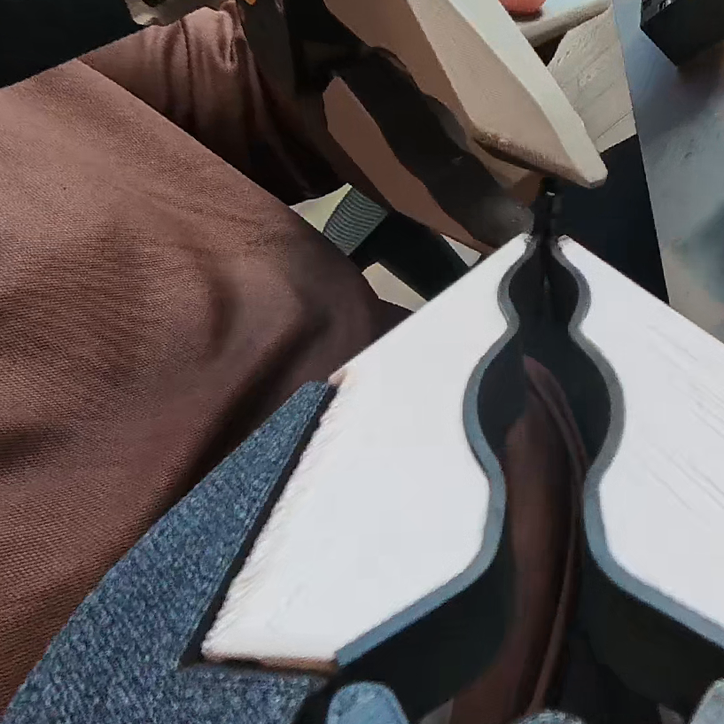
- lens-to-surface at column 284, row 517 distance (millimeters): 82
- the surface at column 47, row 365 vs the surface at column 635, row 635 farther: surface at column 47, row 365
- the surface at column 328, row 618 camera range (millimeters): 71
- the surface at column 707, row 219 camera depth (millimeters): 206
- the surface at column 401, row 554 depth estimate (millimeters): 75
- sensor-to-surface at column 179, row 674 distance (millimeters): 70
